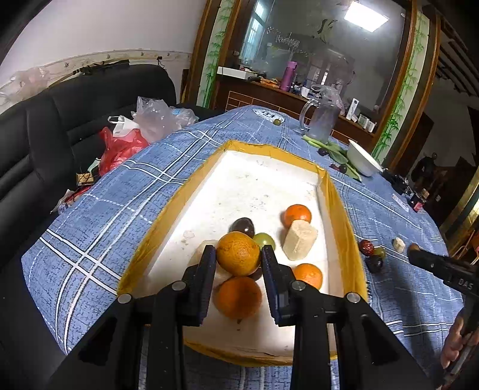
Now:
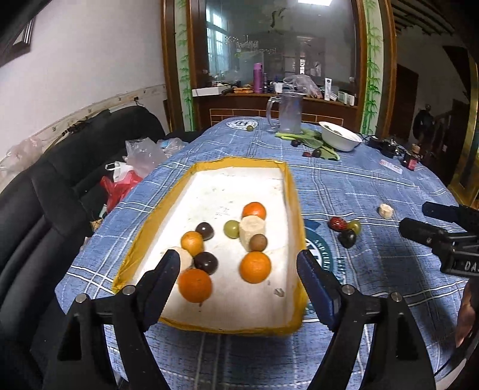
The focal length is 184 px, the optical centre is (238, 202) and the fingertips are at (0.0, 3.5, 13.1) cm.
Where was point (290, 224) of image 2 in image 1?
[330, 237]
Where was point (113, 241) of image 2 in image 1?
[114, 210]
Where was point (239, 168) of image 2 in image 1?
[276, 160]
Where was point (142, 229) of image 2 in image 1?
[166, 204]
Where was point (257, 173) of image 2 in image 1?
[292, 172]
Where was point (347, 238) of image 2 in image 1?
[375, 264]
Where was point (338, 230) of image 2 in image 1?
[366, 254]
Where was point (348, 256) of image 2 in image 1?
[372, 281]
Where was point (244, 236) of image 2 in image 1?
[294, 243]
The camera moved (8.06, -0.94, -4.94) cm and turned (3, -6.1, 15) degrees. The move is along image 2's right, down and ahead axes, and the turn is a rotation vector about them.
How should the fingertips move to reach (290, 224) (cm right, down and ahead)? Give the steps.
Same point in image 1: (330, 237)
Lens distortion: too large to triangulate
Estimated depth ≈ 25.0 cm
Right of the camera ≈ 7.3 cm
Down from the camera ≈ 3.1 cm
From the fingertips = (right, down, depth) - fingertips = (7.3, 3.1, 25.0) - (0.0, 3.5, 13.1) = (7.3, -0.4, 11.9) cm
Is that point where the fingertips would close? no
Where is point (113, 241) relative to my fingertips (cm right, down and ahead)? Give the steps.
Same point in image 1: (114, 210)
Lens distortion: too large to triangulate
Estimated depth ≈ 22.3 cm
Right of the camera ≈ -18.6 cm
Down from the camera ≈ 5.8 cm
From the fingertips = (right, down, depth) - fingertips = (-18.6, 5.8, 22.3) - (0.0, 3.5, 13.1) = (-18.6, 2.3, 9.2) cm
Is that point where the fingertips would close? no
